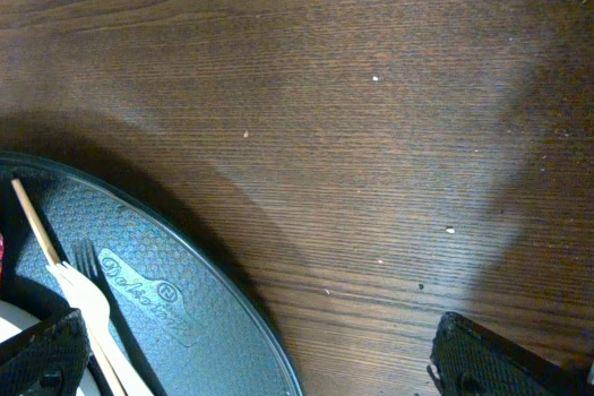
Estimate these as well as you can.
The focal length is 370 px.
The gap between the jaw tips and the fork at (88,299) is about 202mm.
With respect to the gripper tips, the lateral displacement of the chopstick at (41,234) is 149mm to the left.
The chopstick at (41,234) lies ahead of the gripper tips, along the gripper axis, by 140mm.
